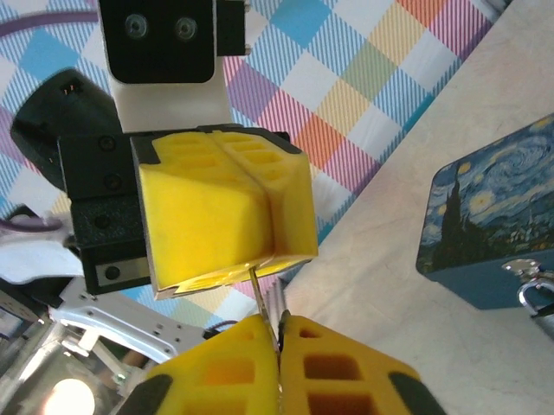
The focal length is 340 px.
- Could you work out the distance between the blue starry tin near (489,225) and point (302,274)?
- 18.5 inches.
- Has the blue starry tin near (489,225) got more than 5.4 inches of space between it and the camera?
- Yes.
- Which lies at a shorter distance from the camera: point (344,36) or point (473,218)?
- Point (473,218).
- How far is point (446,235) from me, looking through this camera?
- 11.6 inches.
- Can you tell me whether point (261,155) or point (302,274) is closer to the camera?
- Point (261,155).
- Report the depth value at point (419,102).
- 28.2 inches.
